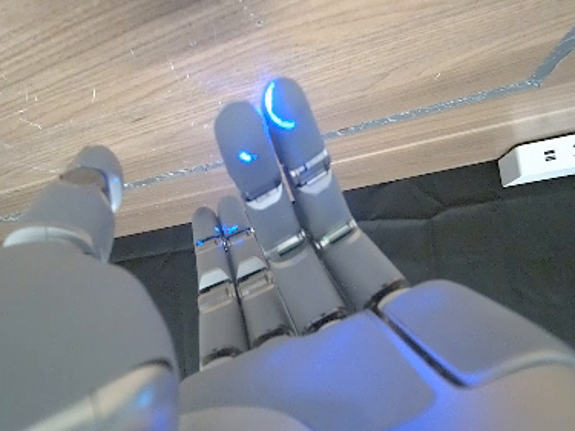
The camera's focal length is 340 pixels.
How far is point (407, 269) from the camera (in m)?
0.590
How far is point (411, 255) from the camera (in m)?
0.591
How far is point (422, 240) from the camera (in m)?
0.589
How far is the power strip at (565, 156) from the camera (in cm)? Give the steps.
True size: about 4.9 cm
Opposite edges: (562, 137), (569, 173)
Size in pixels = sqrt((569 - 562)^2 + (173 - 137)^2) = 37 px
Distance = focal length * true size / size in pixels = 340 * 4.9 / 37 = 45.0 cm
